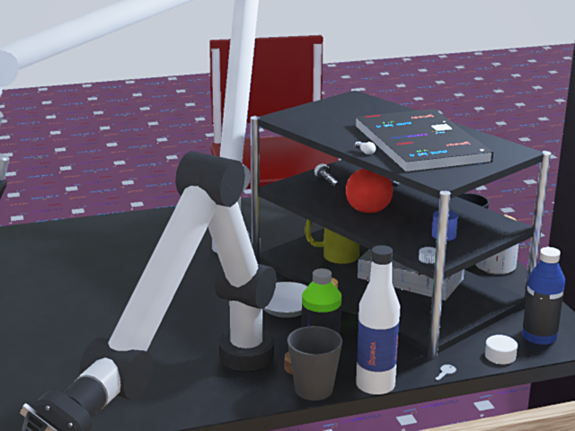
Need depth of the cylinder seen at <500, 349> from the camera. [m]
roughly 1.61 meters
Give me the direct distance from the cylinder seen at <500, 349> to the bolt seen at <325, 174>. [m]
roughly 0.48 meters
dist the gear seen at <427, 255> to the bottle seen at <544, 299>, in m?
roughly 0.21 meters
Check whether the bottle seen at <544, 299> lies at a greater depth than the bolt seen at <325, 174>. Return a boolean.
false
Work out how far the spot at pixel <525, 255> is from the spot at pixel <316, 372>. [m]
roughly 2.65 meters
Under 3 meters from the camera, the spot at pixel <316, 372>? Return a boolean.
true
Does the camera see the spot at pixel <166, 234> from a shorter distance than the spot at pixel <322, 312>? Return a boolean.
true
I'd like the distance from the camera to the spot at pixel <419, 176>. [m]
roughly 1.58 meters
